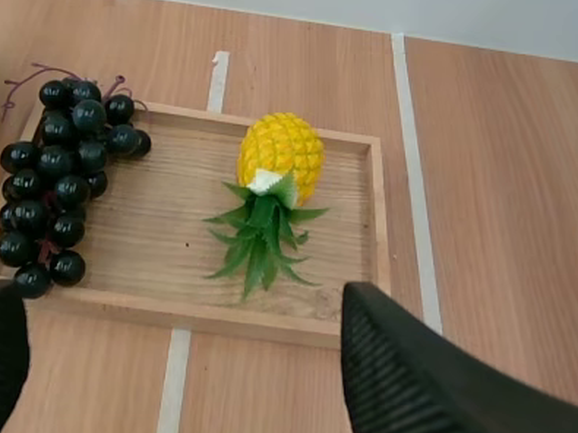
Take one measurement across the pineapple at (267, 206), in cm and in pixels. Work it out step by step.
Physical size: about 11.8 cm
Endpoints: (250, 291), (286, 113)
Apparent size = sqrt((286 - 250)^2 + (291 - 113)^2) = 182 px
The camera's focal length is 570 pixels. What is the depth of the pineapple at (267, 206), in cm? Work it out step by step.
Depth = focal length * physical size / apparent size = 570 * 11.8 / 182 = 37.0 cm
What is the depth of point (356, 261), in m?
0.39
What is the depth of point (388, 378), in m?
0.09
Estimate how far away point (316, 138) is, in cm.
38.1
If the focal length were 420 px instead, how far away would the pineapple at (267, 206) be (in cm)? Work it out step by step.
Depth = focal length * physical size / apparent size = 420 * 11.8 / 182 = 27.2 cm
